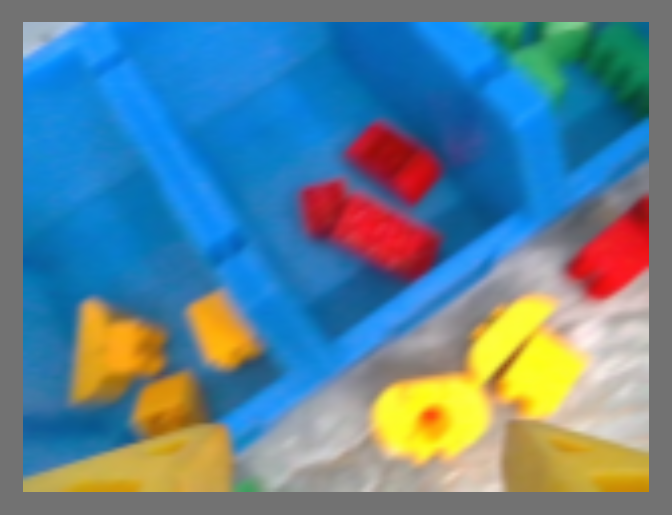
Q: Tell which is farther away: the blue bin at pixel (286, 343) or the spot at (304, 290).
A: the spot at (304, 290)
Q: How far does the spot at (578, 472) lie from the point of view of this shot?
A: ~6.7 cm
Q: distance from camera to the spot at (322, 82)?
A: ~38.0 cm
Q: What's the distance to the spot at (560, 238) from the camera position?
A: ~31.8 cm
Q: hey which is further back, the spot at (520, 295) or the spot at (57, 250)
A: the spot at (57, 250)
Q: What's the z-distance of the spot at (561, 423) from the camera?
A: ~28.2 cm
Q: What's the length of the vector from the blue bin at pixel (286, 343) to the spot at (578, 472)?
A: ~17.7 cm
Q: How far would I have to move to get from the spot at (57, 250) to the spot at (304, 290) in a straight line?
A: ~18.8 cm
